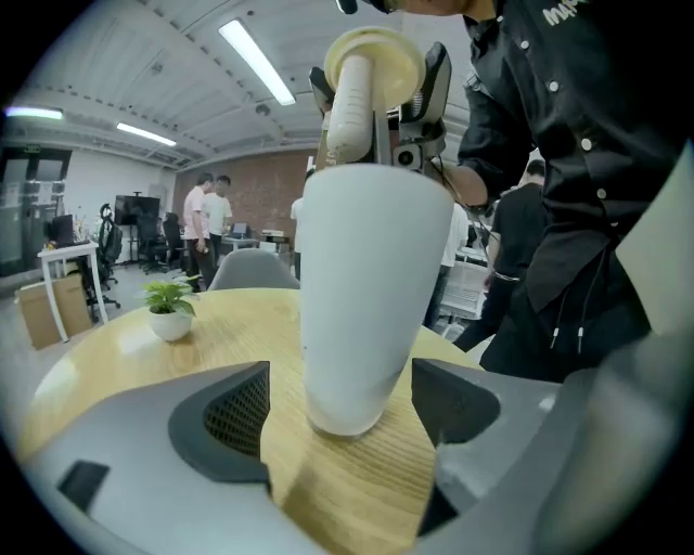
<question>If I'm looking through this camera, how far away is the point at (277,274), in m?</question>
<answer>Somewhere near 0.77 m.</answer>
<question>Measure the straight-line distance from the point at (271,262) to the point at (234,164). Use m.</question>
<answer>3.90 m</answer>
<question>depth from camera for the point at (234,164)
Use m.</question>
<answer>The camera is 2.82 m from the point at (234,164).</answer>
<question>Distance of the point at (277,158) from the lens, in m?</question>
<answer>Its depth is about 2.69 m.</answer>
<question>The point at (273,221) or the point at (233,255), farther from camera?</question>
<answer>The point at (273,221).</answer>
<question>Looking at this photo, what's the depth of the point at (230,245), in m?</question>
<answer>About 2.50 m from the camera.</answer>
